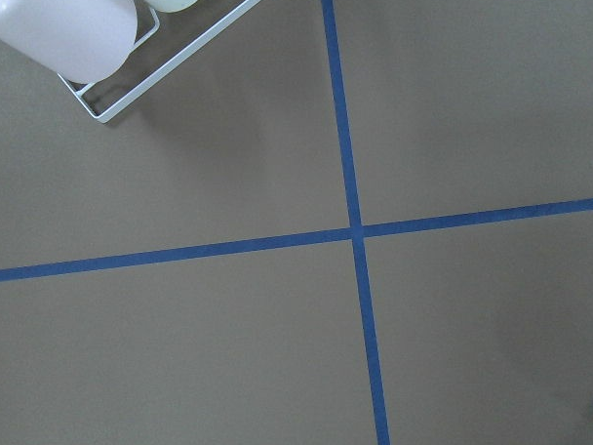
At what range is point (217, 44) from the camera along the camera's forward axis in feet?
1.286

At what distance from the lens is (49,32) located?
0.263m

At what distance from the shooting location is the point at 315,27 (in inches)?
15.45

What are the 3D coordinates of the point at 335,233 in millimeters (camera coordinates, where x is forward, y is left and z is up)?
(384, -33, -10)

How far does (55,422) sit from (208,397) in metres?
0.132

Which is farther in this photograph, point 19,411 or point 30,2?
point 19,411

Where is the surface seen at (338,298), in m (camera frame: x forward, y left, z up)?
(0.382, -0.036, -0.064)

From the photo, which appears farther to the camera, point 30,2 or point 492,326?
point 492,326

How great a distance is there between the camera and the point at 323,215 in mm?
385

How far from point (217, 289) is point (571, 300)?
0.297 meters

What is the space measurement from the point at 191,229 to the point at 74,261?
0.104m

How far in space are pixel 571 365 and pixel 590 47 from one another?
10.67 inches

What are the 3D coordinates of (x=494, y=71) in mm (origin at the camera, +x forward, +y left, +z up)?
(390, -170, 129)

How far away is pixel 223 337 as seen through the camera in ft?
1.253

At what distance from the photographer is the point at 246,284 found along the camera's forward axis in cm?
38.4

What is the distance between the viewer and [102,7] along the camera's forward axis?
27.7 cm

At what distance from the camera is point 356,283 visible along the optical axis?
0.383m

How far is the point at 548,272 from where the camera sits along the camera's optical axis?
0.382m

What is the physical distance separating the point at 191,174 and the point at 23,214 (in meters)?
0.149

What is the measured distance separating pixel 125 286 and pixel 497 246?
317mm
